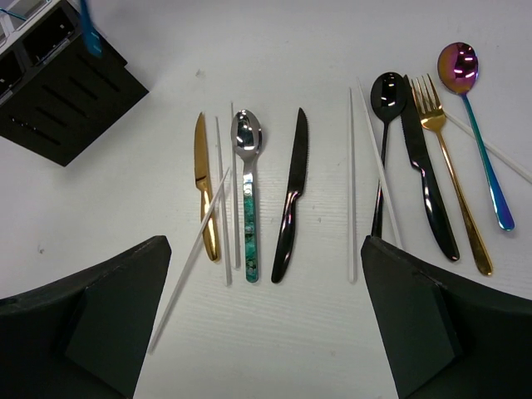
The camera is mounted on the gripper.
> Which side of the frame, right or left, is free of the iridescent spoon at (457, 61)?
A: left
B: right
A: left
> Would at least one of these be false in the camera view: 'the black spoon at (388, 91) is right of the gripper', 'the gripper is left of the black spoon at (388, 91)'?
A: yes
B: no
B: no
